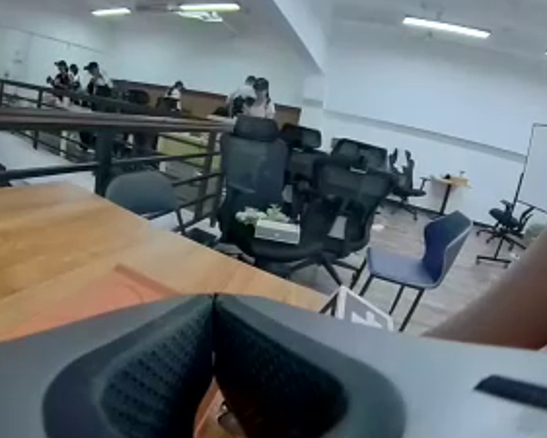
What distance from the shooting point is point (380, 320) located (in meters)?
0.288

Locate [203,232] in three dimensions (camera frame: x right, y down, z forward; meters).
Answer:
(-0.493, 0.106, 2.078)

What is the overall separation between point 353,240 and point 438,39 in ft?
16.411

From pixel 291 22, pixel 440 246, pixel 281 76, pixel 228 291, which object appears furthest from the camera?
pixel 281 76

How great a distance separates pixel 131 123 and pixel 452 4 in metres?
5.454

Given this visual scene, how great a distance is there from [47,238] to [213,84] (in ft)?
18.100

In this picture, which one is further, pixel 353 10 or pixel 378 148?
pixel 353 10

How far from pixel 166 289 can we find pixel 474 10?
6022 millimetres

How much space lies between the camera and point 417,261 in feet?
6.809

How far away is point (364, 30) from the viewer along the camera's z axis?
500.0 centimetres

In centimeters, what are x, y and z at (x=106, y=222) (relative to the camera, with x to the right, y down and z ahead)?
(-44.7, 2.5, 72.0)

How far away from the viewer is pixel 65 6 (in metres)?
4.158

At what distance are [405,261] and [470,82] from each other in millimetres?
4880

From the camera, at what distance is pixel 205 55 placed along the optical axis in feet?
16.814

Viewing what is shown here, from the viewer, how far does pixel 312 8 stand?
11.773 feet

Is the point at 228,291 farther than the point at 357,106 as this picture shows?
No

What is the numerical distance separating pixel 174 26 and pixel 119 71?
61.52 inches

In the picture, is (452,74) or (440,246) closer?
(440,246)

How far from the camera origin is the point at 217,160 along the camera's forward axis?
2.701m

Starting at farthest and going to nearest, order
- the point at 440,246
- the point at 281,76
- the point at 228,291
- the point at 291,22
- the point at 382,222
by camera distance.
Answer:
the point at 281,76
the point at 382,222
the point at 291,22
the point at 440,246
the point at 228,291

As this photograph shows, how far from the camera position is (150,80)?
207.63 inches

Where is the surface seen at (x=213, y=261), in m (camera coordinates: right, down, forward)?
(-0.147, 0.110, 0.733)

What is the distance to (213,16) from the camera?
4757 millimetres
